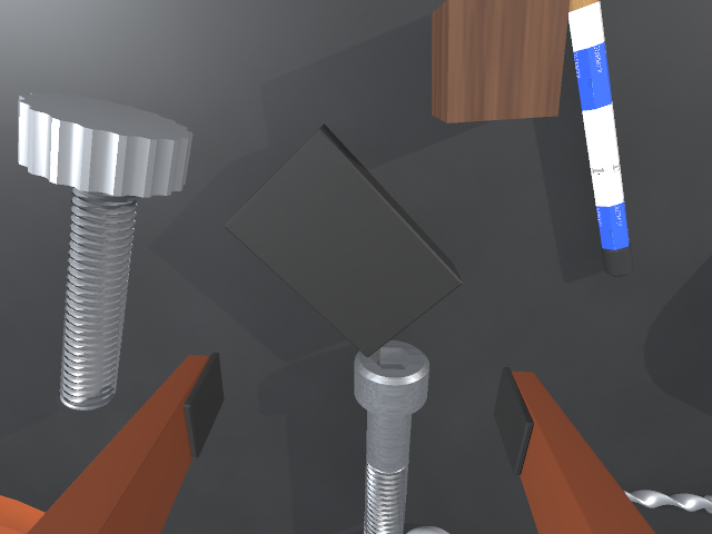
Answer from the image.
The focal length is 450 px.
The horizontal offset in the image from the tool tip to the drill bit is 156mm to the right.
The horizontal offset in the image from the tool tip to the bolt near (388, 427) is 11mm to the right.
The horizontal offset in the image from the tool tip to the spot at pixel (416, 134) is 18mm to the right.
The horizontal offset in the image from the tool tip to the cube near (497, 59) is 37mm to the right.
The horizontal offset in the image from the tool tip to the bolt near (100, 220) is 86mm to the left.
